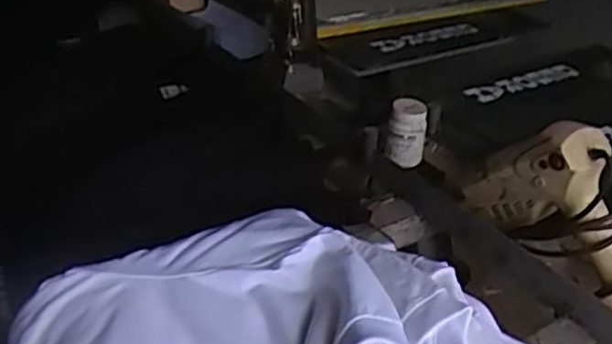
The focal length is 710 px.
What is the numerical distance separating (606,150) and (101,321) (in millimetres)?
635

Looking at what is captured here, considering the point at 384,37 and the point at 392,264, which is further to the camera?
the point at 384,37

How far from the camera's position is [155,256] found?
67.1cm

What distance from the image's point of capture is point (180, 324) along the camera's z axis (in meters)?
0.606

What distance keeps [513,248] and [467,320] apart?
42.8cm

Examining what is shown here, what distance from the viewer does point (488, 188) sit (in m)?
1.030

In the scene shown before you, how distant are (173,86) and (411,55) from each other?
990 mm

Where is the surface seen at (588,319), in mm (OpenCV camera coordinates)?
(338, 177, 845)

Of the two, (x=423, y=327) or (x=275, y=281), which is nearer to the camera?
(x=423, y=327)

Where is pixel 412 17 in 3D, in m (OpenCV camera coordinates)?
(0.307, -0.445, 2.043)

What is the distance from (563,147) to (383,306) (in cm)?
41.9

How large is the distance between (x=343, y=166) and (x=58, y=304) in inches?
25.87

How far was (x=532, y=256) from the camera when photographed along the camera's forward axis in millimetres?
941

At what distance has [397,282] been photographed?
2.035ft

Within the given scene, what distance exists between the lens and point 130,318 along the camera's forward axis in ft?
1.992

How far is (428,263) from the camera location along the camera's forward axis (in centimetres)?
65.6

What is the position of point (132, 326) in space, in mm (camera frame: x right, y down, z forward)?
(-145, 128, 603)

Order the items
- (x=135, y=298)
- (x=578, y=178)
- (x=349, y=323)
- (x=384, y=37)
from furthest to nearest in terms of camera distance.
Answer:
(x=384, y=37) > (x=578, y=178) > (x=135, y=298) > (x=349, y=323)

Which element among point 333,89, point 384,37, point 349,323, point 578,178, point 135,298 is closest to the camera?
point 349,323

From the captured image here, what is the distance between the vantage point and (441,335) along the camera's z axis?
1.843 feet

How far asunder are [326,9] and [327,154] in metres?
0.916

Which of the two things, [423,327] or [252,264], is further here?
[252,264]

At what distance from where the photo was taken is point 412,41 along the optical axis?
194.6 centimetres
